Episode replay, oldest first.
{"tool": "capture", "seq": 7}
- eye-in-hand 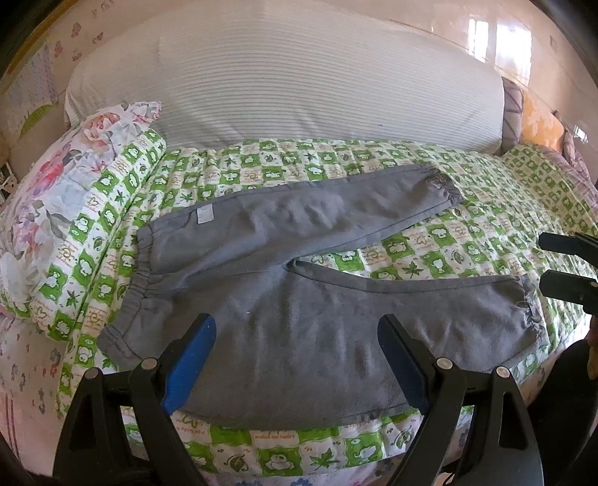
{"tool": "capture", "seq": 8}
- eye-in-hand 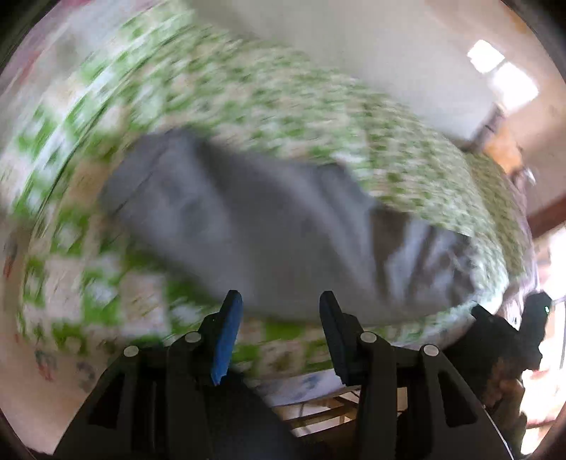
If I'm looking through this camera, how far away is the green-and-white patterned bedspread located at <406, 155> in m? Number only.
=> 0.370
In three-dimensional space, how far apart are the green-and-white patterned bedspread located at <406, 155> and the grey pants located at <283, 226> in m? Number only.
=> 0.341
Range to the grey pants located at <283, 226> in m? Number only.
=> 0.209
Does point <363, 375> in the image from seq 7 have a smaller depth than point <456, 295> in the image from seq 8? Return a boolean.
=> True
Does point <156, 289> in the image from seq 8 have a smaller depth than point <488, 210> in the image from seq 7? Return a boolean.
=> True
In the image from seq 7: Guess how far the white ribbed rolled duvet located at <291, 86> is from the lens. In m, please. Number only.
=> 0.430
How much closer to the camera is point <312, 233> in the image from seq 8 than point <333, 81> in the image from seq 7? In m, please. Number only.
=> 0.205
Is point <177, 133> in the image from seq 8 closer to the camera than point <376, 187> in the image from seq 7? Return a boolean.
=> True
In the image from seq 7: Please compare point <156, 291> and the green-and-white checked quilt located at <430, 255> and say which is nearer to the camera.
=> point <156, 291>
